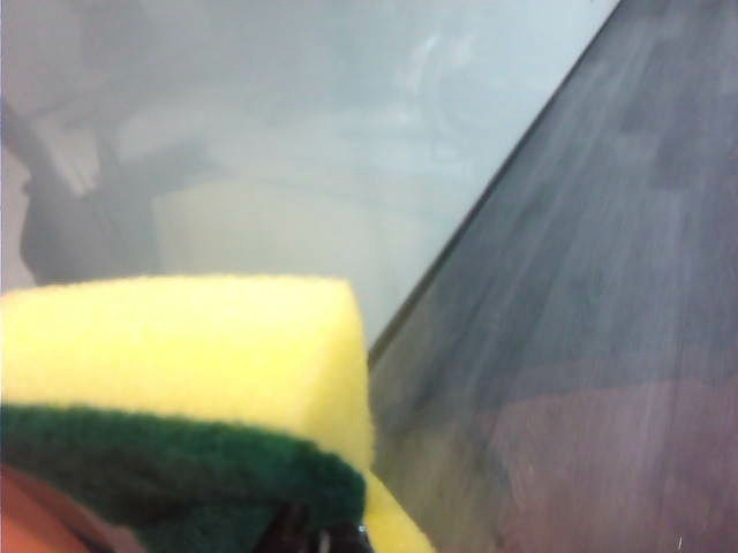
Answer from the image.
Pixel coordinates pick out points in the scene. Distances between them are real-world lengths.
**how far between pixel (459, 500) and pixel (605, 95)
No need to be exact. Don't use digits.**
Two hundred twenty-four centimetres.

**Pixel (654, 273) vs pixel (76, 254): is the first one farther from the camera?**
Yes.

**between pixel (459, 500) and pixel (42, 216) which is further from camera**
Pixel (459, 500).

